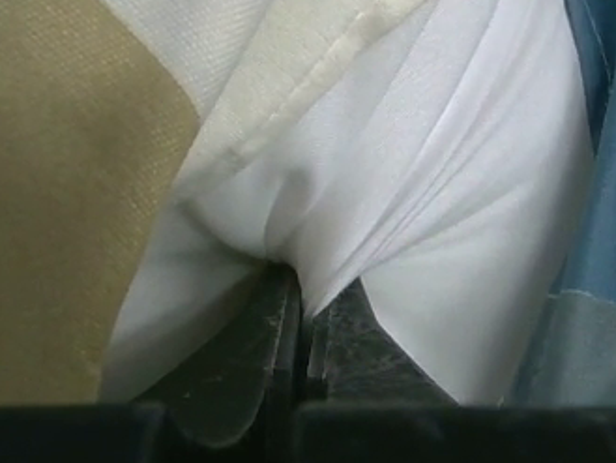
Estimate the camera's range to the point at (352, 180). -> 12.5 centimetres
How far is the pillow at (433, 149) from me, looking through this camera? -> 13.6 centimetres
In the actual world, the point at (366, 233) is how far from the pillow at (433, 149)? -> 2.2 centimetres
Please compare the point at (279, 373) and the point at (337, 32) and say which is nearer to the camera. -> the point at (279, 373)
